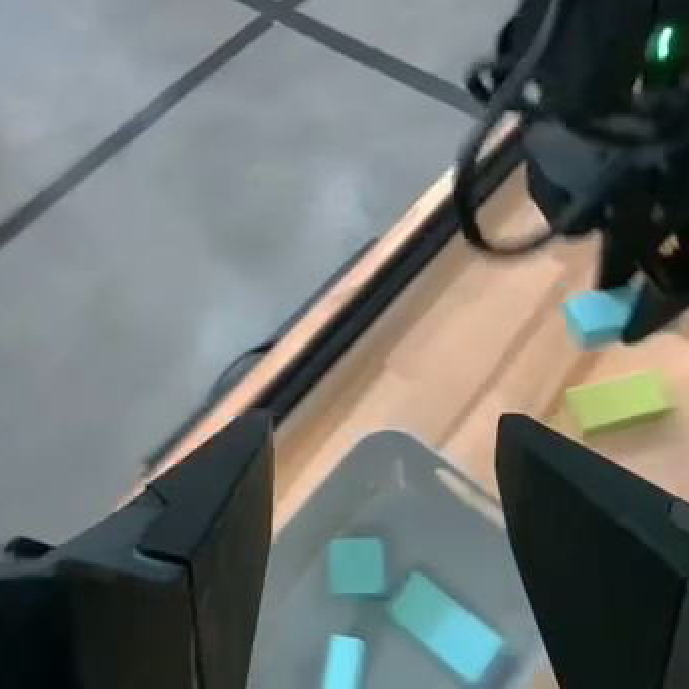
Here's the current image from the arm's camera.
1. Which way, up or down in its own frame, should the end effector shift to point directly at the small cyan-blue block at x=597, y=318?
In the tool frame, pointing straight at the small cyan-blue block at x=597, y=318 requires the gripper to move down.
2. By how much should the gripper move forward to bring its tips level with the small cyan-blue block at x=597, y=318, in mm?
The approach-axis offset between the TCP and the small cyan-blue block at x=597, y=318 is 250mm.
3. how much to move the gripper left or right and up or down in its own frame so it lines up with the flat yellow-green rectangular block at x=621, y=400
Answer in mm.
In gripper coordinates, pointing the fingers straight at the flat yellow-green rectangular block at x=621, y=400 calls for a shift of 166mm to the right and 127mm down.
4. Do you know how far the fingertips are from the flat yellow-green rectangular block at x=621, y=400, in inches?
The gap between the jaw tips and the flat yellow-green rectangular block at x=621, y=400 is about 13.8in.
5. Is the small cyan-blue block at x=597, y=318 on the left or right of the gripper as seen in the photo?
Relative to the end effector, the small cyan-blue block at x=597, y=318 falls on the right.
